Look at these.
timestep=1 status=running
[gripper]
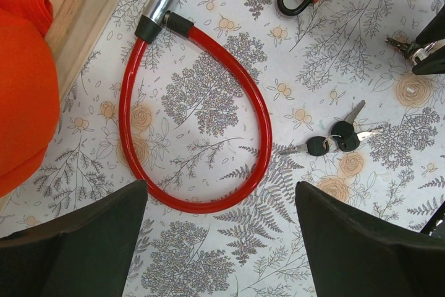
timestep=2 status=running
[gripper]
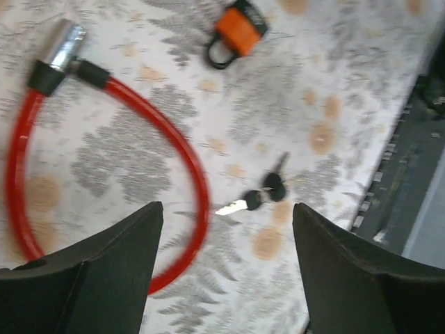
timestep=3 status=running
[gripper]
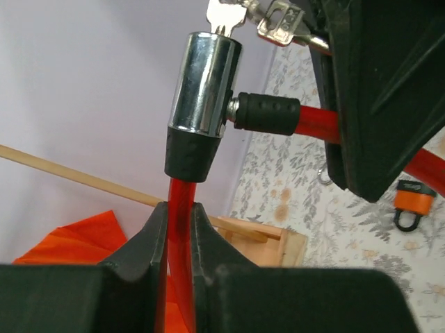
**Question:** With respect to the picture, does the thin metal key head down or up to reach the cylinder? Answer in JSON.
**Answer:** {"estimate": "down"}

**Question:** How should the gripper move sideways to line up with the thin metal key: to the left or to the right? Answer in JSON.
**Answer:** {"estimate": "right"}

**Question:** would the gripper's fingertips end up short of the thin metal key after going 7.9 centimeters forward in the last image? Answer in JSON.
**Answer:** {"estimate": false}

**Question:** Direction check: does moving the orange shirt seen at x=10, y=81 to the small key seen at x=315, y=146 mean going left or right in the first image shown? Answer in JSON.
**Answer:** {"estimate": "right"}

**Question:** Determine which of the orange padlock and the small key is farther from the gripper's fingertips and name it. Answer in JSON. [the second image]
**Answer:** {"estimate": "orange padlock"}

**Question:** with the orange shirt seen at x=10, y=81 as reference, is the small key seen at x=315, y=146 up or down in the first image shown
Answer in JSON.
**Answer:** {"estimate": "down"}

